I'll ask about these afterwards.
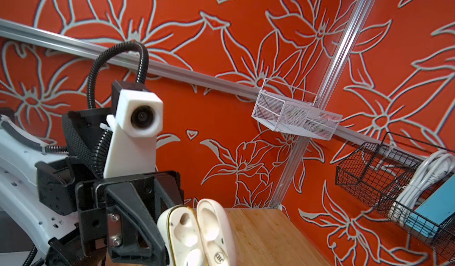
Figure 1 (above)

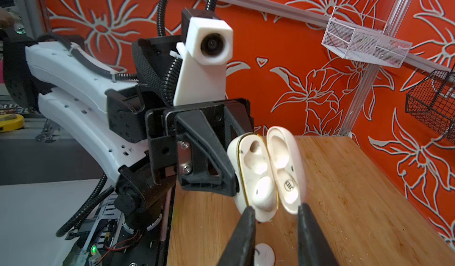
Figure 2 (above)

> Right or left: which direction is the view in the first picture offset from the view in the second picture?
right
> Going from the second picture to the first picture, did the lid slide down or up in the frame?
down
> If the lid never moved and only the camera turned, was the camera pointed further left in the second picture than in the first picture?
yes
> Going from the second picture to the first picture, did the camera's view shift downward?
no
